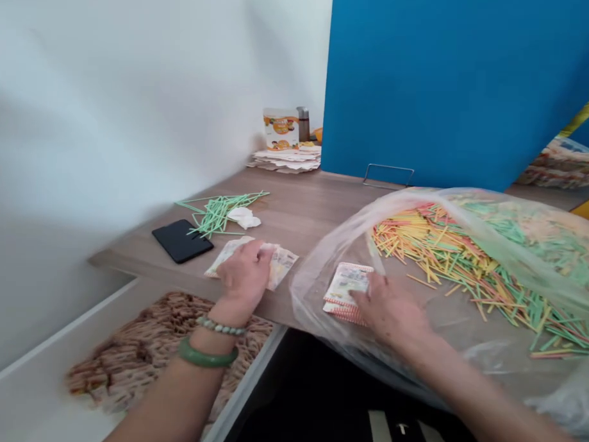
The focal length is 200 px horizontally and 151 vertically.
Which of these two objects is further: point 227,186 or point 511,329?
point 227,186

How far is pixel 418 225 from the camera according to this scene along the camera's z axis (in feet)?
1.43

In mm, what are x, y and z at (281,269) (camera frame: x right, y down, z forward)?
(-23, 129, 415)

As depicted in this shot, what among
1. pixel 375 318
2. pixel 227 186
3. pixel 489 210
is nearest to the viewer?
pixel 375 318

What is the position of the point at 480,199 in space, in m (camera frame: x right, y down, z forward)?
(0.486, -0.076, 0.448)

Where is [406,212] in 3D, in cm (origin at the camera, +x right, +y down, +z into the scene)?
(27.9, -2.9, 46.0)

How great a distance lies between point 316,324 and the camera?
31.8cm

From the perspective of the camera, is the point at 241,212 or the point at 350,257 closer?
the point at 350,257

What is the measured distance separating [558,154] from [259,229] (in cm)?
95.9

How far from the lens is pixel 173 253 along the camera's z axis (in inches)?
19.14

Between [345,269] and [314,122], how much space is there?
99.8 centimetres

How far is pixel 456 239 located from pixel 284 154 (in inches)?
27.31

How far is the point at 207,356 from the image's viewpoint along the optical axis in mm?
281

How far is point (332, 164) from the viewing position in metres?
0.70

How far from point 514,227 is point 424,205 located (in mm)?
184

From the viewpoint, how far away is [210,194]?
692mm

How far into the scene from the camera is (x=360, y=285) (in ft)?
1.17

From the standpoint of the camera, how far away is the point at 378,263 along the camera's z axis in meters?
0.39

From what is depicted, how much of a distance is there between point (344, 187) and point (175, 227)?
1.634ft

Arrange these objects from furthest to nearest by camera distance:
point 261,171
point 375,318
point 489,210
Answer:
1. point 261,171
2. point 489,210
3. point 375,318

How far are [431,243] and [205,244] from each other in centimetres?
50.7

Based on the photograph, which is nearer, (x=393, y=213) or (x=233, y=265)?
(x=233, y=265)

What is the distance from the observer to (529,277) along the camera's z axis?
0.833ft
